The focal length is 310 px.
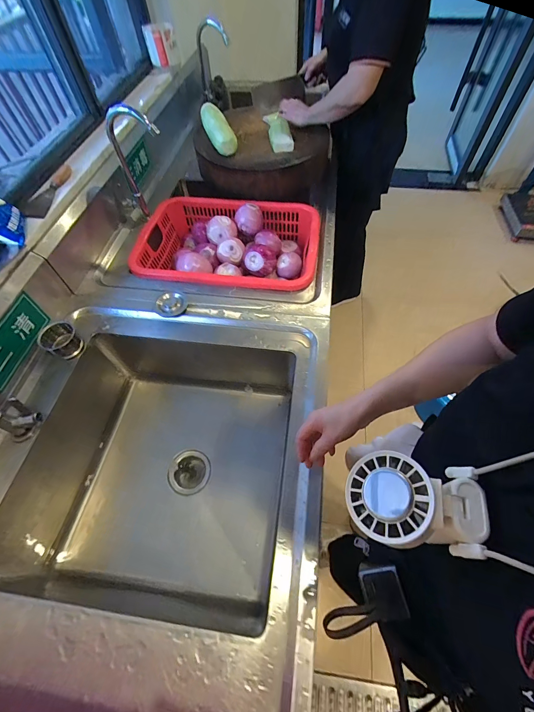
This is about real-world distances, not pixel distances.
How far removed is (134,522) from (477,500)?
2.474 feet

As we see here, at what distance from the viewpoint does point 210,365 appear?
840mm

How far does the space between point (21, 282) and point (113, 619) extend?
65.1cm

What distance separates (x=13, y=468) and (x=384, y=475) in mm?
694

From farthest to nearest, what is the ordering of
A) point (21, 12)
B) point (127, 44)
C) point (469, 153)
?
point (469, 153), point (127, 44), point (21, 12)

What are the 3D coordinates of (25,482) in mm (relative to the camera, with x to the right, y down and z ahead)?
(-480, 251, 629)

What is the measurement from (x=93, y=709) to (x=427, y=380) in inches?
24.80

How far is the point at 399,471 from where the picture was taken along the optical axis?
9.38 inches

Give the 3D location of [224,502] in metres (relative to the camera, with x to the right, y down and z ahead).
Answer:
(-0.105, 0.364, 0.772)

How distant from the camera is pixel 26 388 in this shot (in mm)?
669

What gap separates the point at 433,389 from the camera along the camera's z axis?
428 mm

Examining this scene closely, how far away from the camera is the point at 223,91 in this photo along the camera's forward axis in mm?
1285

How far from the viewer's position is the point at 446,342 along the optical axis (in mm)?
417

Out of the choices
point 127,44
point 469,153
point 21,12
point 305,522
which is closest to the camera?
point 305,522

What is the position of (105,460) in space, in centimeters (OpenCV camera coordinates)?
(-41.4, 26.8, 80.8)

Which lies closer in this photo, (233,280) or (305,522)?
(305,522)

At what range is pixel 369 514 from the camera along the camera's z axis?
23.5 cm

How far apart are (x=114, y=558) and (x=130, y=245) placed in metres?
0.85

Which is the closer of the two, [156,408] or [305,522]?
[305,522]

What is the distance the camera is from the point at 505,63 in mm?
1687

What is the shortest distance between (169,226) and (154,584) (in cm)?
96.0

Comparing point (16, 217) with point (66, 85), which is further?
point (66, 85)

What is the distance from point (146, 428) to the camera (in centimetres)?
84.5
